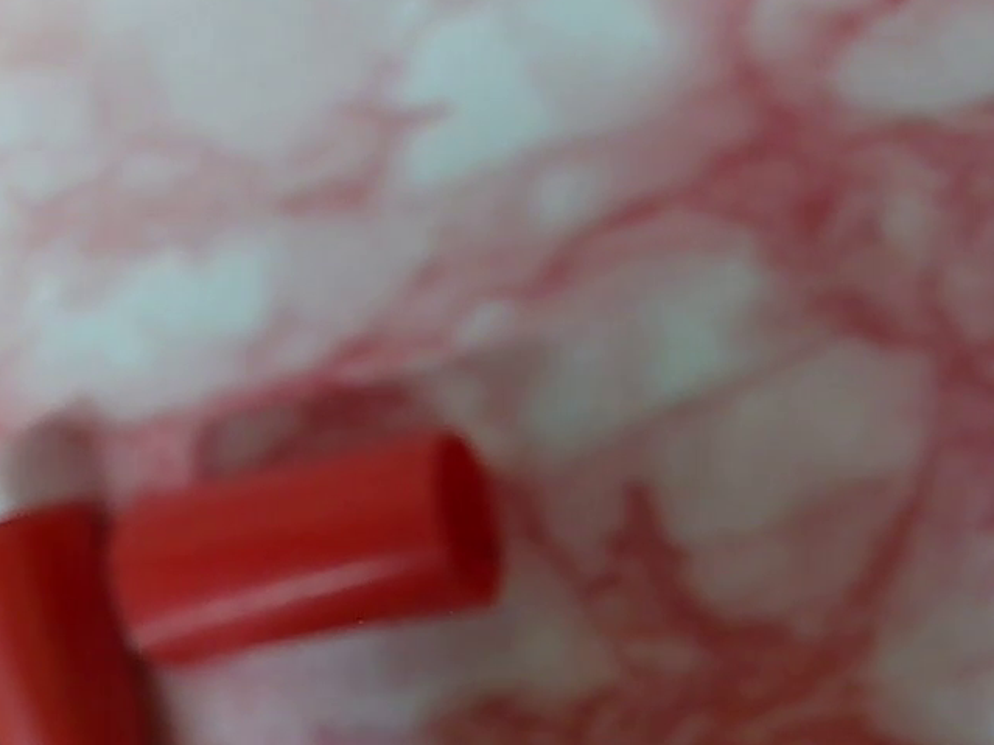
Measured from the camera, the red cap at pixel column 391, row 532 is 0.08 m away.
